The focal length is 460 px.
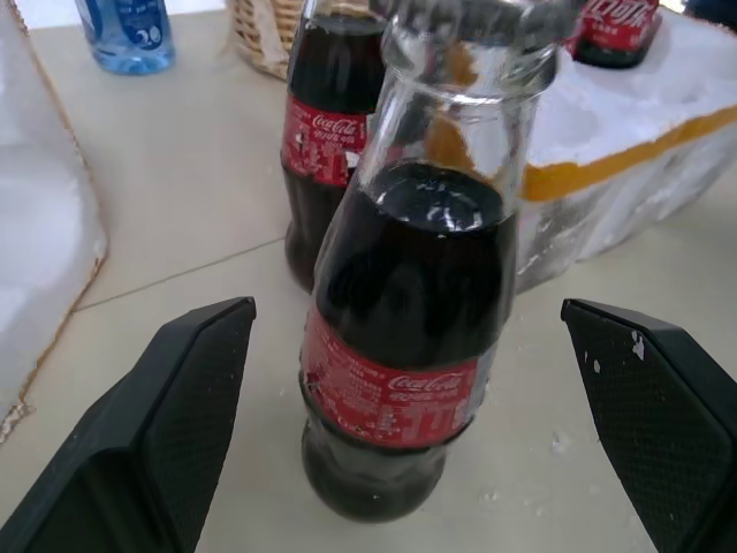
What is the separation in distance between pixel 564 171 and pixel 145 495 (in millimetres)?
184

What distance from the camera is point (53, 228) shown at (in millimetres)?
223

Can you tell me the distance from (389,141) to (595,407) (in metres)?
0.068

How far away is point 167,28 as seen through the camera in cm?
41.5

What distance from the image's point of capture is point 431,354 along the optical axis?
0.108 meters

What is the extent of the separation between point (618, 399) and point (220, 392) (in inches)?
2.81

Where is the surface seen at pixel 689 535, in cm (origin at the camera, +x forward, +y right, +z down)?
(6.4, 4.6, 3.6)

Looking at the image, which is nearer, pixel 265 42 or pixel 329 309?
pixel 329 309

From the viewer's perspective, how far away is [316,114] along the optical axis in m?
0.184

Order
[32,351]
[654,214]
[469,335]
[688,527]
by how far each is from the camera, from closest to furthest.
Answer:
1. [688,527]
2. [469,335]
3. [32,351]
4. [654,214]

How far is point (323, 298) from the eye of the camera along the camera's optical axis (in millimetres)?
117

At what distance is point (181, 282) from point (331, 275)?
170 millimetres

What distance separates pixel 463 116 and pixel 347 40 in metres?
0.104

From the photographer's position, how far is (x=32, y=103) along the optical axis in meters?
0.201

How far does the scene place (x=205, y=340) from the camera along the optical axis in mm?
75

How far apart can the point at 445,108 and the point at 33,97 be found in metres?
0.206

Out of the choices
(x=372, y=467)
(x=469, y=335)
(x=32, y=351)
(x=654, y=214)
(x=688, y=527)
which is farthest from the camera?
(x=654, y=214)

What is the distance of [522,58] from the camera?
0.076 metres

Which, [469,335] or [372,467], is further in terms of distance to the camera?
[372,467]

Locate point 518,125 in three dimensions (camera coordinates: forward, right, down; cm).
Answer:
(9.3, 3.1, -3.2)

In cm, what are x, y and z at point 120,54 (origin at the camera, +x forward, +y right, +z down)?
(40.3, -22.0, -20.0)

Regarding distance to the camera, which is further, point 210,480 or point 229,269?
point 229,269

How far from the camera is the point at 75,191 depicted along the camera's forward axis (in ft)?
0.757
